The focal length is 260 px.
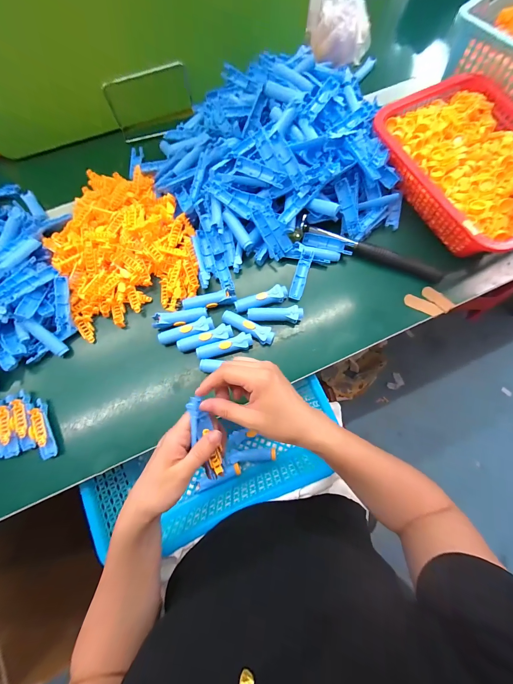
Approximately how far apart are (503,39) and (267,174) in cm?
40.0

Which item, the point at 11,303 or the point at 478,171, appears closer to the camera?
the point at 11,303

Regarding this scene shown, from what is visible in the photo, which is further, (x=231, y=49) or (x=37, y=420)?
(x=231, y=49)

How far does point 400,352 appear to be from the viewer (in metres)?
1.108

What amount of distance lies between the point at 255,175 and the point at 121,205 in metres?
0.227

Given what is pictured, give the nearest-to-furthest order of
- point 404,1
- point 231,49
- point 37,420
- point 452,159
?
1. point 37,420
2. point 452,159
3. point 231,49
4. point 404,1

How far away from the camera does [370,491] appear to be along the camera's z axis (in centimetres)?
30.2

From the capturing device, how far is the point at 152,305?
0.401 metres

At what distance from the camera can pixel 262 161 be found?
1.219 ft

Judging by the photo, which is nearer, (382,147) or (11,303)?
(11,303)

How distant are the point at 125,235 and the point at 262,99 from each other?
0.291 meters

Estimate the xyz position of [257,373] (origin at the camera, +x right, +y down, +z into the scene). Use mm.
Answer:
(1, 30, 248)

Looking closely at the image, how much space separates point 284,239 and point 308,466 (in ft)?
1.126

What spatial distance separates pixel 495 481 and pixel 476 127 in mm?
1937

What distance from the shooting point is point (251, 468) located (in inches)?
17.07

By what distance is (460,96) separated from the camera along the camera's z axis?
1.366 ft

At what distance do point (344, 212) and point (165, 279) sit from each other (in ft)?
0.963

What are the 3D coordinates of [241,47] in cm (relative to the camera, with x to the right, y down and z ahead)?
(-3.7, -71.6, 62.9)

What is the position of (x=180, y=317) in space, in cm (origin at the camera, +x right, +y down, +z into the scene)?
(-11.0, -3.6, 37.6)

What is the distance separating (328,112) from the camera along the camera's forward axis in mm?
384

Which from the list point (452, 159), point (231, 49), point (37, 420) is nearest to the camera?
point (37, 420)

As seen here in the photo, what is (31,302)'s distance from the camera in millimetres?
358

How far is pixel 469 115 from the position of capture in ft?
1.348
